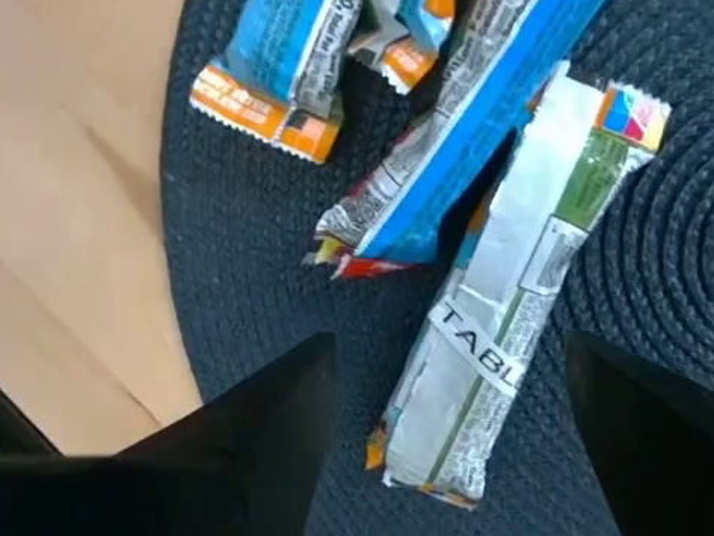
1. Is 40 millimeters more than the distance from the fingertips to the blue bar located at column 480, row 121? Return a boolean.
False
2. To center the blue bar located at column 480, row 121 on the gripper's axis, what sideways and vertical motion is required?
7 millimeters to the right and 47 millimeters up
